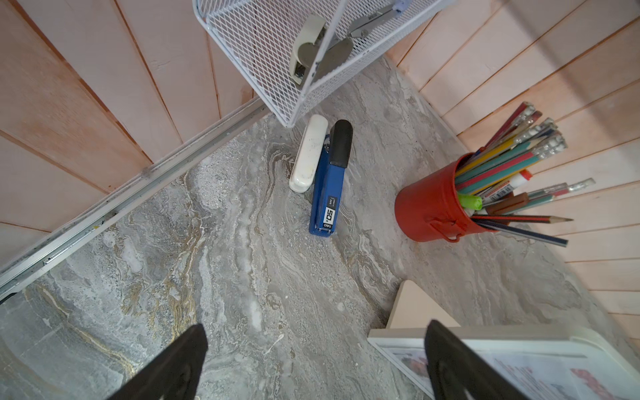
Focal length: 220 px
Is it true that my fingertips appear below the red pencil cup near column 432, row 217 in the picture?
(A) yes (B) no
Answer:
(A)
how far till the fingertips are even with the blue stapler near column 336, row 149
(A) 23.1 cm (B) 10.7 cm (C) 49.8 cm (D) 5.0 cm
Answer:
(A)
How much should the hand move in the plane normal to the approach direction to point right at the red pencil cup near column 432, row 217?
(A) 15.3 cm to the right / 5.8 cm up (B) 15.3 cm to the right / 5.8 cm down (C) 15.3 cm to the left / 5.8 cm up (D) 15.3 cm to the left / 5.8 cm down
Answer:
(B)
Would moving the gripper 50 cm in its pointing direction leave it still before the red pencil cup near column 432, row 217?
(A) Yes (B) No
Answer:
(B)
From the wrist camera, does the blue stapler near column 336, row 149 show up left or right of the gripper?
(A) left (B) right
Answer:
(B)
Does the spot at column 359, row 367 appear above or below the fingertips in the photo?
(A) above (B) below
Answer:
(B)
